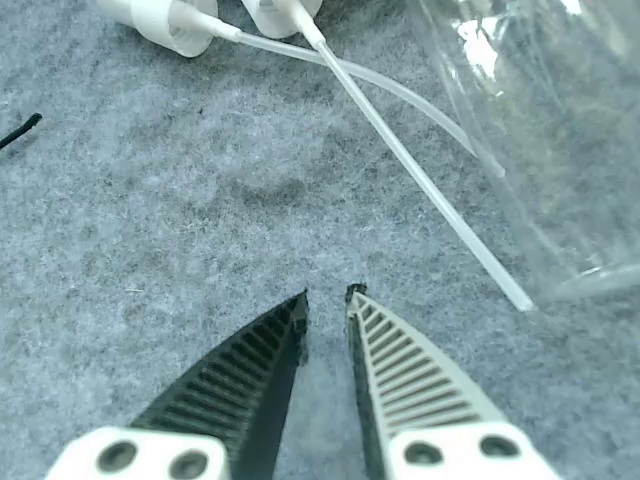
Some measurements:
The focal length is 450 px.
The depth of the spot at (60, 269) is 7in.
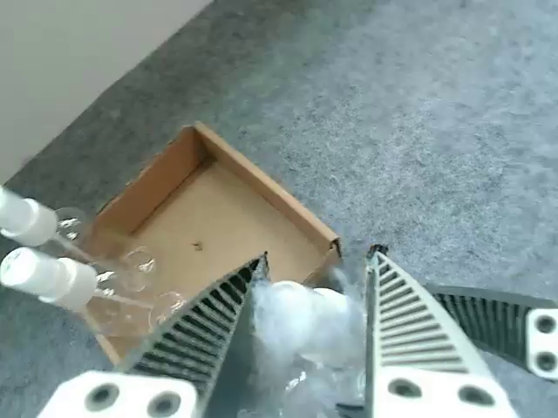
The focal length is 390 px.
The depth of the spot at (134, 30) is 16in.
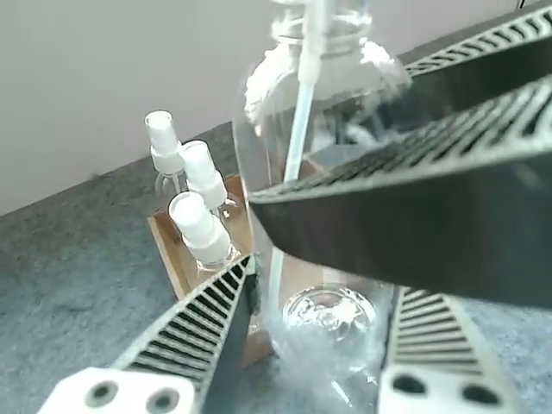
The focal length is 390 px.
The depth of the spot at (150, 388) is 3in.
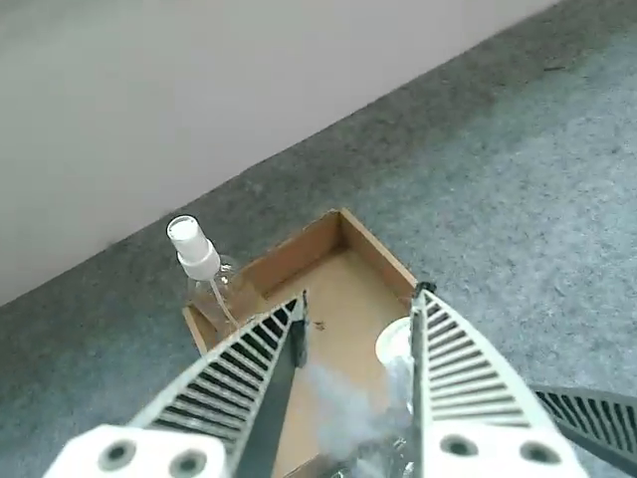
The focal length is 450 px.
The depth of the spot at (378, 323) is 14in.
